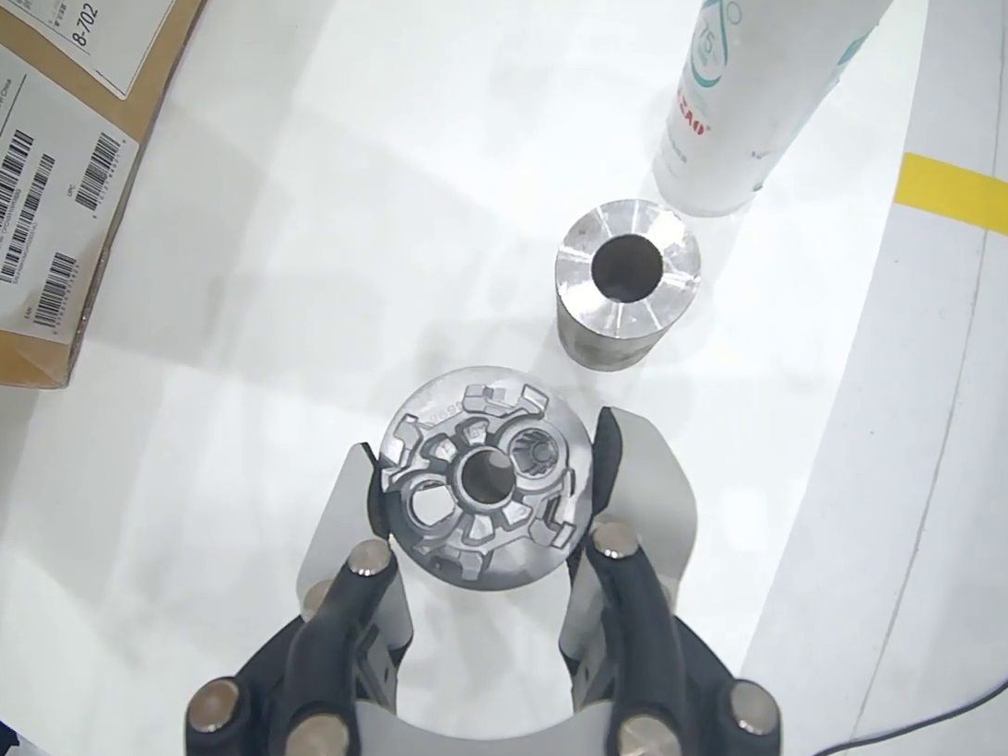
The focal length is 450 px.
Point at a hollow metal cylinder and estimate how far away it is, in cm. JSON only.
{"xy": [626, 298], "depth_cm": 11.9}
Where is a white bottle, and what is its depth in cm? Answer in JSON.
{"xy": [758, 76], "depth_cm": 9.5}
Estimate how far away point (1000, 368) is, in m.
0.685
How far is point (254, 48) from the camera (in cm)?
19.4
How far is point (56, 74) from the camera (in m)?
0.153
